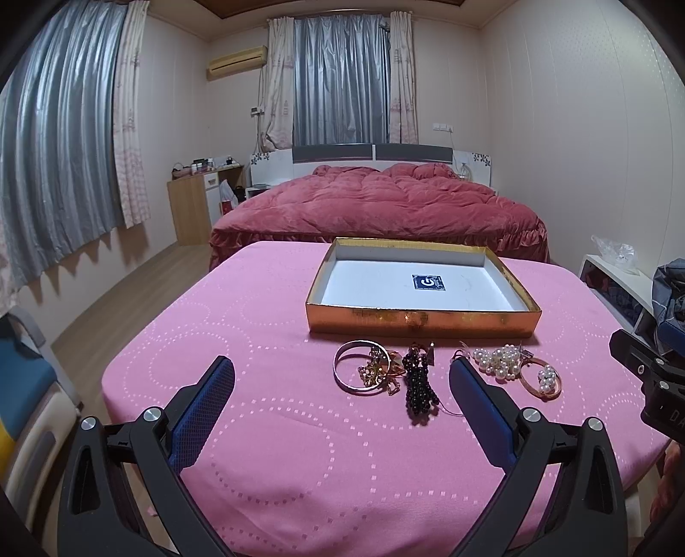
1. Work out how far the surface at (x=257, y=392) is from the camera's viewpoint. Give it in cm. Round it.
around 26 cm
2. Distance of the surface at (x=512, y=339) relative to the surface at (x=447, y=101), in cm? Round it.
around 342 cm
3. Along the viewing direction, how far away is the surface at (x=512, y=339), in cm? Round it.
around 31 cm
4. Checking: how far is the surface at (x=343, y=469) from my camera right now, in cm? Round it.
around 18 cm
5. am i right that the surface at (x=513, y=103) is further from camera than the surface at (x=187, y=313)
Answer yes or no.
yes
6. So how far away from us is the surface at (x=417, y=130) in this picture, in cm? Round it.
around 275 cm
7. What's the camera's distance to the surface at (x=447, y=101), in cm? Round it.
around 250 cm
